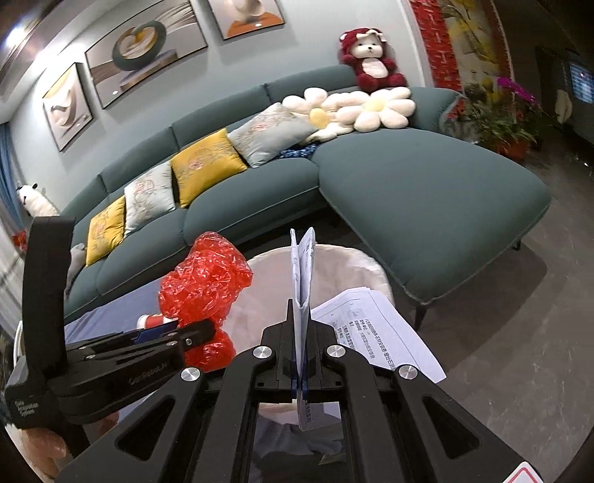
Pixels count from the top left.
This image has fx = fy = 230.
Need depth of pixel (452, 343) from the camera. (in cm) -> 59.6 cm
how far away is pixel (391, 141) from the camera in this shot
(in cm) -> 93.3 cm
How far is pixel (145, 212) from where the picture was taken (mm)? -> 1145 mm
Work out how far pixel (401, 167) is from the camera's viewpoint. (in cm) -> 72.8 cm
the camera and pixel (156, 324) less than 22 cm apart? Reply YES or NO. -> NO
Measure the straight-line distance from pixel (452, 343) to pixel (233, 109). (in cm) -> 175.2 cm
